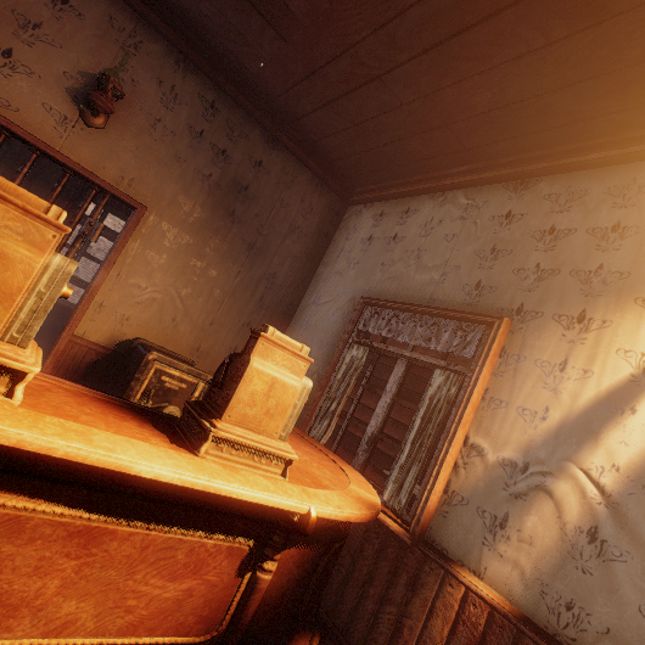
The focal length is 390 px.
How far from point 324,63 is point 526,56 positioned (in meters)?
1.63

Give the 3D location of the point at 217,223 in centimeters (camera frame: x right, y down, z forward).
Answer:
(-116, -109, 422)

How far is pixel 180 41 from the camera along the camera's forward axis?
12.0 feet

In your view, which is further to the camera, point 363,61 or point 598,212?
point 363,61

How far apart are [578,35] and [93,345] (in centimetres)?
438

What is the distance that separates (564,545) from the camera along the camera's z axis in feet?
6.79

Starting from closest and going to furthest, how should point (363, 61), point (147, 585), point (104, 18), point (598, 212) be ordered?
point (147, 585)
point (598, 212)
point (363, 61)
point (104, 18)

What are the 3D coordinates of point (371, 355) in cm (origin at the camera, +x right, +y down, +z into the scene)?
(73, 50, 588)

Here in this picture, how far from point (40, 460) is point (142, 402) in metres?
2.17

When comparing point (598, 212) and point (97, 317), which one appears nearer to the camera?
point (598, 212)

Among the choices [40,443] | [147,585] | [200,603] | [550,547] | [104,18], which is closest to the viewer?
[40,443]

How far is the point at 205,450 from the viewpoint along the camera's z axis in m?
1.60

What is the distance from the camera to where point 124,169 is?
363 cm

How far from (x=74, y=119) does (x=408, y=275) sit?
10.9ft

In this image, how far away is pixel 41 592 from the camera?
1.19 metres

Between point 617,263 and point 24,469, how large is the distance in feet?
10.4

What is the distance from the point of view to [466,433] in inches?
106

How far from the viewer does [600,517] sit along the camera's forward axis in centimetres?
202

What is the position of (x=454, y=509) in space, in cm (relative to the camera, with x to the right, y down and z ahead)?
(84, 119, 254)

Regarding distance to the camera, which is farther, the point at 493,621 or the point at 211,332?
the point at 211,332

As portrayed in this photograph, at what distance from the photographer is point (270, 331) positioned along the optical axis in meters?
1.77

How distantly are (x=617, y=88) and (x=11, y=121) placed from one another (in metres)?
4.48

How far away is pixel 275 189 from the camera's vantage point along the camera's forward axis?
455 centimetres
